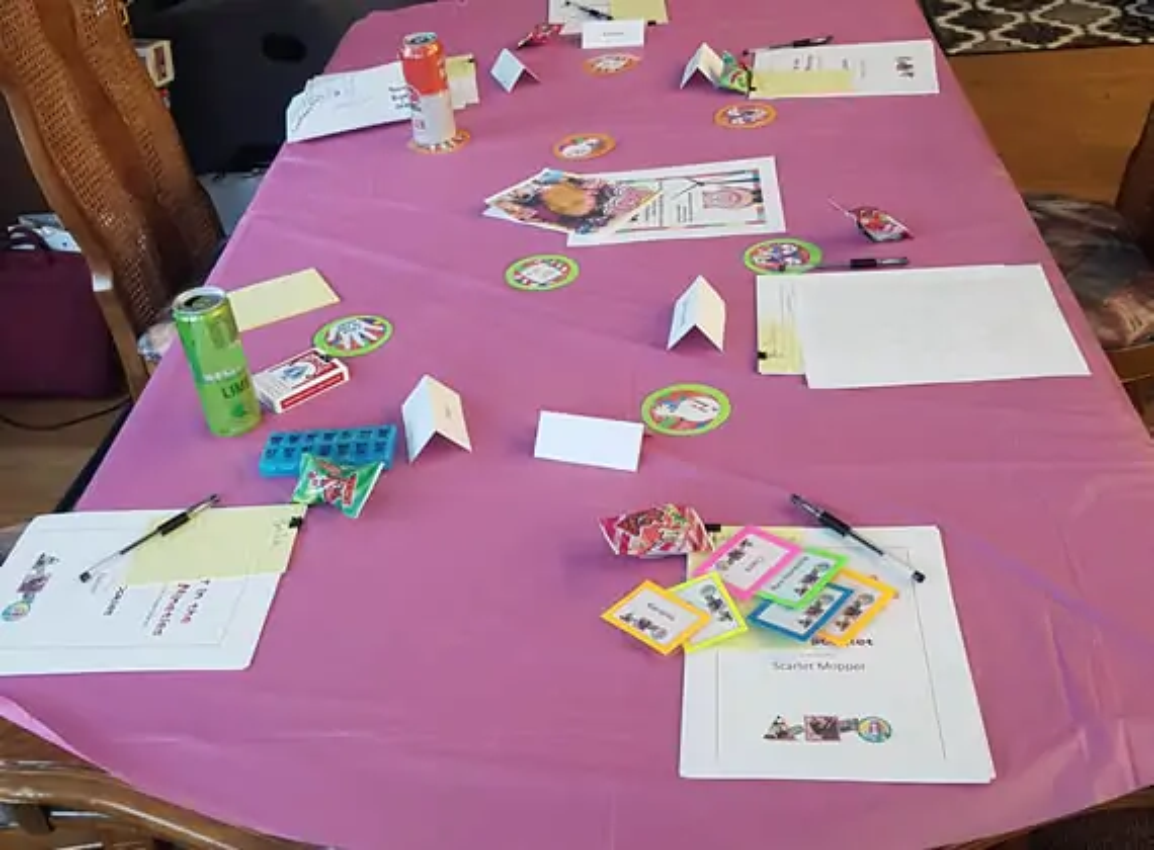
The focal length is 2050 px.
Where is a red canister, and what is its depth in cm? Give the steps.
Position in the image: (428, 90)
Endpoints: (420, 33), (436, 146)
Span in pixels = sqrt((436 - 420)**2 + (146 - 33)**2) = 114 px
Physical span ~ 14.3 cm
Distance = focal length * physical span / span in pixels = 2050 * 14.3 / 114 = 257.1 cm
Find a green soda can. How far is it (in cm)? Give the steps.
Position in the image: (217, 361)
Endpoints: (195, 290), (239, 434)
Span in pixels = sqrt((239 - 195)**2 + (434 - 290)**2) = 151 px
Physical span ~ 14.7 cm
Distance = focal length * physical span / span in pixels = 2050 * 14.7 / 151 = 199.6 cm
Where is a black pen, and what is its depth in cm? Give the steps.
Position in the image: (152, 533)
Endpoints: (81, 577), (219, 496)
Span in pixels = sqrt((219 - 81)**2 + (577 - 496)**2) = 160 px
Physical span ~ 15.0 cm
Distance = focal length * physical span / span in pixels = 2050 * 15.0 / 160 = 192.2 cm
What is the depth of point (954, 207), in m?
2.351
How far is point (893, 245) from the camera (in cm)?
227.7
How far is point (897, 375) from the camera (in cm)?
205.1
